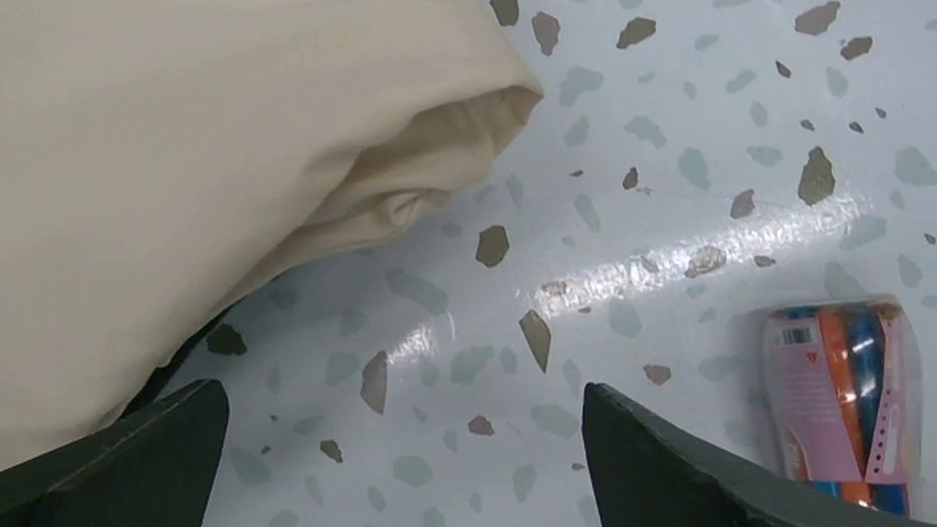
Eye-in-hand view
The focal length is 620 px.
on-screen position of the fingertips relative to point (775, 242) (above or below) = below
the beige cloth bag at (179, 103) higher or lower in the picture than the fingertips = higher
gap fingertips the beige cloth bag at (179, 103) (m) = 0.086
